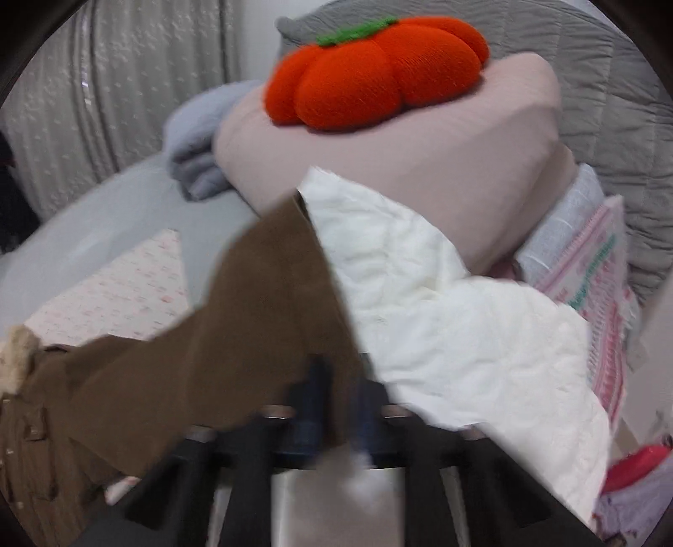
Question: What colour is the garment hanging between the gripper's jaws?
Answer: The garment at the gripper is brown.

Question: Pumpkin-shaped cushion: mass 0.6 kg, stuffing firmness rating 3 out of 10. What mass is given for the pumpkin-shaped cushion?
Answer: The pumpkin-shaped cushion's mass is given as 0.6 kg.

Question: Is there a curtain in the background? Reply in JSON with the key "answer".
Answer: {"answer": "yes"}

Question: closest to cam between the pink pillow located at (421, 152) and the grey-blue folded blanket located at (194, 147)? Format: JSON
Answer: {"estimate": "pink pillow"}

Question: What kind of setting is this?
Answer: A bedroom, on a bed

